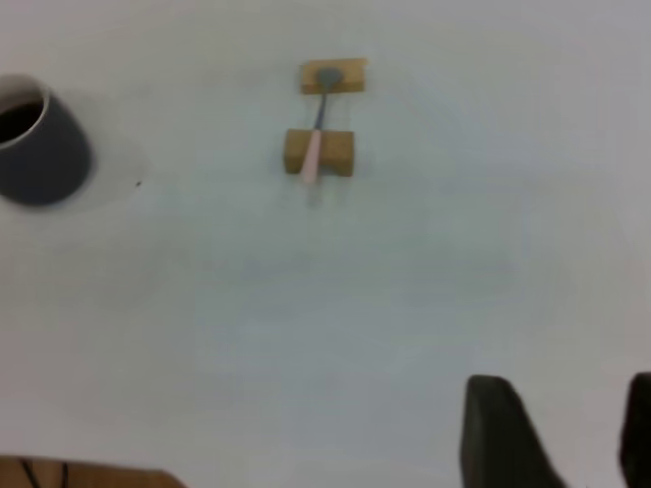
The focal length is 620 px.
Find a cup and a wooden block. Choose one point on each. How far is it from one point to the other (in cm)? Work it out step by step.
Cup: at (46, 155), depth ~ 50.0 cm
Wooden block: at (338, 144), depth ~ 53.1 cm
Gap in the image plane ~ 23.5 cm
Depth gap = 53.1 - 50.0 = 3.1 cm
Straight-line distance = sqrt(gap in the image plane**2 + depth gap**2) = sqrt(23.5**2 + 3.1**2) = 23.7 cm
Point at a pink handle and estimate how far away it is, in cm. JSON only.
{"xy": [310, 163], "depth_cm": 51.9}
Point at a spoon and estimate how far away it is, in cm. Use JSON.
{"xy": [329, 76], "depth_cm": 58.1}
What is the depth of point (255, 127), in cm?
57.4
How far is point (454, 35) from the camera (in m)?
0.616
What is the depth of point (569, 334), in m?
0.475
